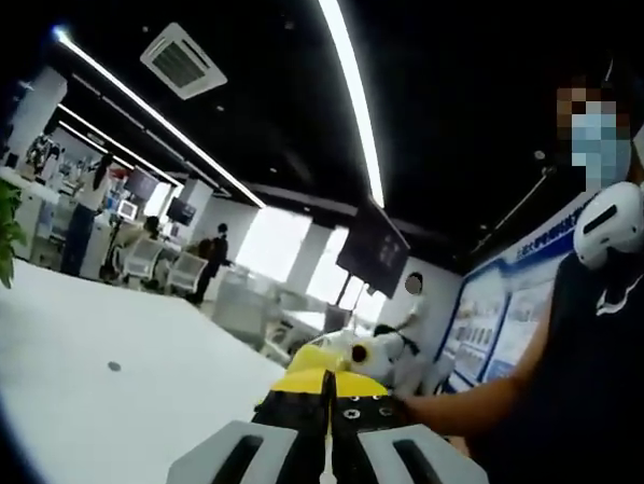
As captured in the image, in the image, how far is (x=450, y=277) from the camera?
412.0cm

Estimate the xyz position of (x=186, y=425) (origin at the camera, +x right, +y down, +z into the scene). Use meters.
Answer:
(-0.301, 0.382, 0.304)

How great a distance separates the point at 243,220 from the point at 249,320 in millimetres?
4801

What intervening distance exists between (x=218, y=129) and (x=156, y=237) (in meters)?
2.096

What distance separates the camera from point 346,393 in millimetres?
75

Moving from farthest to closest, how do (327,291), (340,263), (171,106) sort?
(327,291) > (171,106) > (340,263)

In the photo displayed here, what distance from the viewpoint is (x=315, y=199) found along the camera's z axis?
465.9cm

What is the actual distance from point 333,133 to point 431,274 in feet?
10.880

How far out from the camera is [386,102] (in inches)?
72.94

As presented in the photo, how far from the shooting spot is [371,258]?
42.33 inches

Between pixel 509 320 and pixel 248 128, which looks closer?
pixel 509 320

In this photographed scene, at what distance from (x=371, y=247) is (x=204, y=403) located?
0.919 metres

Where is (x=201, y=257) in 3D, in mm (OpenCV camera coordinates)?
(-1762, 188, 3015)

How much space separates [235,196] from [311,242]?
2671mm

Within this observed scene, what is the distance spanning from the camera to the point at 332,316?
1.063 m

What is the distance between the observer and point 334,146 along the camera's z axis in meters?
2.940

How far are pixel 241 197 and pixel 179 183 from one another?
2.083 m

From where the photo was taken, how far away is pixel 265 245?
5.617 meters

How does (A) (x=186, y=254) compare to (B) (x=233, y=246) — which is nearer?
(A) (x=186, y=254)

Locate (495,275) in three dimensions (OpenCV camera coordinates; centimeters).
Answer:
(239.4, 40.3, 245.2)

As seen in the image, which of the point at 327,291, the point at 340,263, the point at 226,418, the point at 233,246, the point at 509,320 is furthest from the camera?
the point at 233,246

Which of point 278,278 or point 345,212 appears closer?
point 345,212

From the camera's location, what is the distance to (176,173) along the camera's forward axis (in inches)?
226.21
